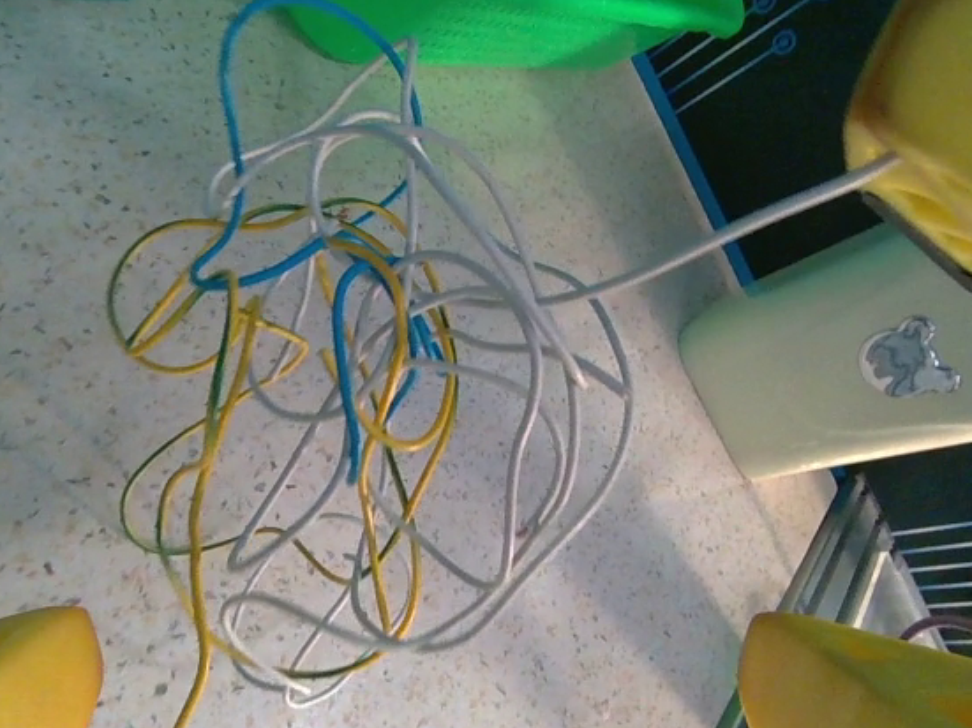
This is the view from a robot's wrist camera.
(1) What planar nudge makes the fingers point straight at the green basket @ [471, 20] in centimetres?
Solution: Right: 2.2 centimetres and up: 8.5 centimetres
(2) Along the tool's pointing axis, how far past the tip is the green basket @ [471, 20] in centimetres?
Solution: 28.1 centimetres
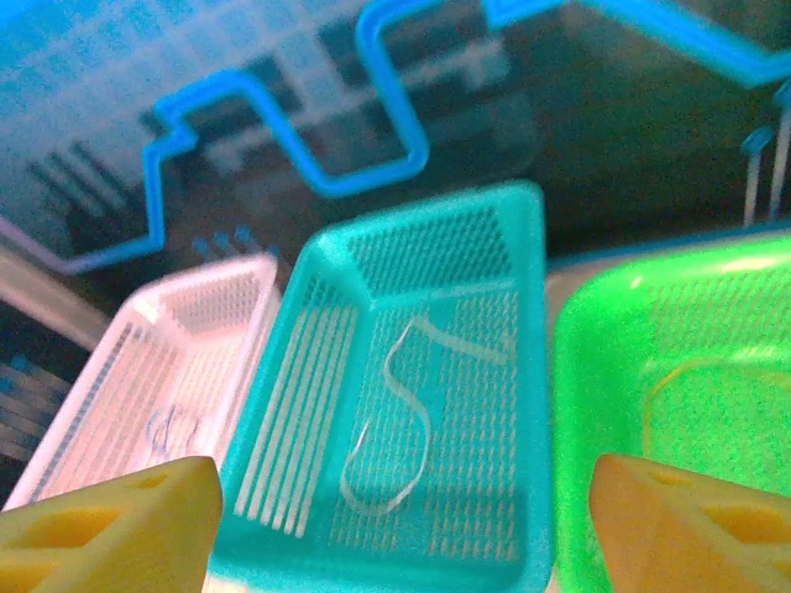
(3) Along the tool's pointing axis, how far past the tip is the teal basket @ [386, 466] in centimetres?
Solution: 26.4 centimetres
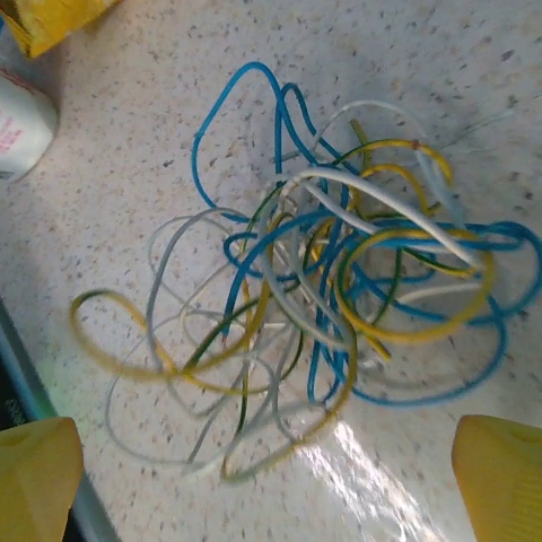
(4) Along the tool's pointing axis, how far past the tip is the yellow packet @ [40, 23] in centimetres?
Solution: 17.2 centimetres
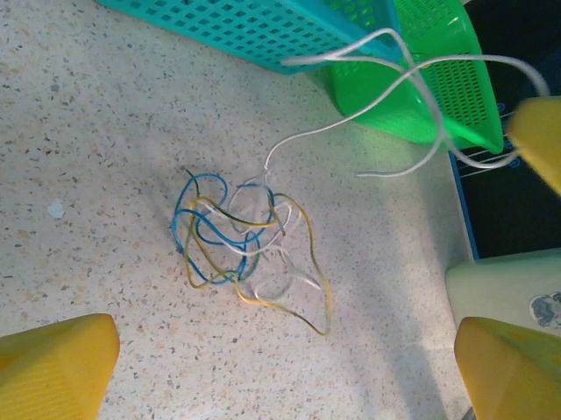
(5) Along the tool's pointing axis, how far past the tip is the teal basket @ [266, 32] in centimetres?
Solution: 21.3 centimetres
